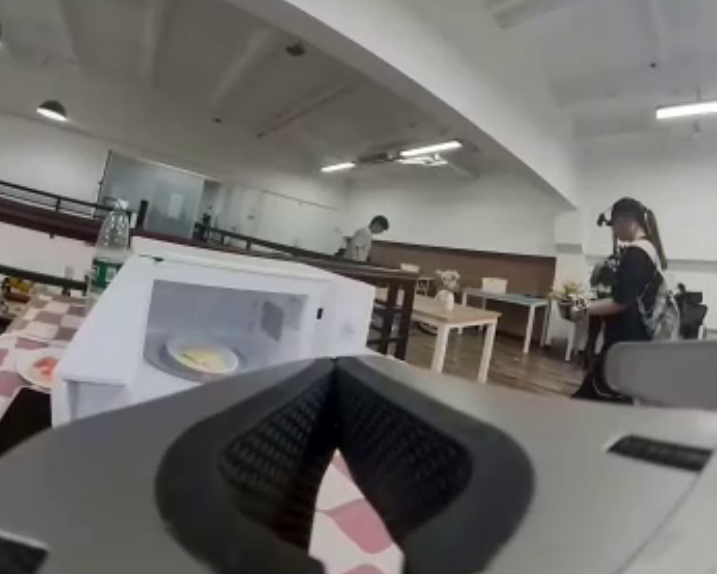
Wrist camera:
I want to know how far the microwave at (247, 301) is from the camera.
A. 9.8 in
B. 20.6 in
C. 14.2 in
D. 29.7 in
D
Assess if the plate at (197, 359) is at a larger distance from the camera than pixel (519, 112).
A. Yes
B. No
B
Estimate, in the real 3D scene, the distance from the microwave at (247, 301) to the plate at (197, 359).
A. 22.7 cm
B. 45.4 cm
A
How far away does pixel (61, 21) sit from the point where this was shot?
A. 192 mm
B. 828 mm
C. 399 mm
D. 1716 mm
D
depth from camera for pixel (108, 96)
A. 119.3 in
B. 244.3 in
A
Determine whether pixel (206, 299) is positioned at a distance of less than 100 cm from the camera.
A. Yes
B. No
A
